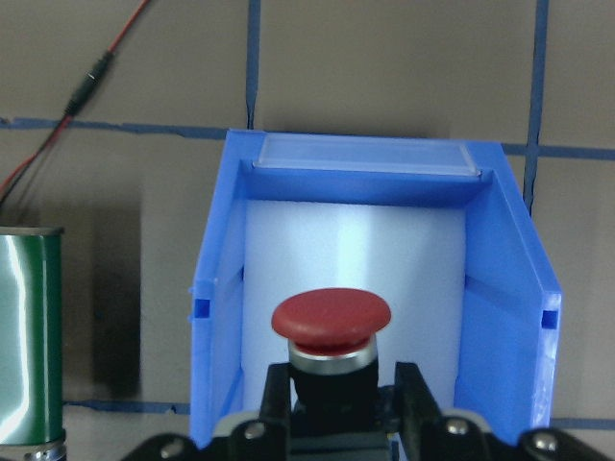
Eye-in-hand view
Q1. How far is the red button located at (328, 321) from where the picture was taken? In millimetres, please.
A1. about 144 millimetres

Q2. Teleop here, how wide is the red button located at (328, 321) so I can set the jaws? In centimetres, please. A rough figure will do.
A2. about 4 centimetres

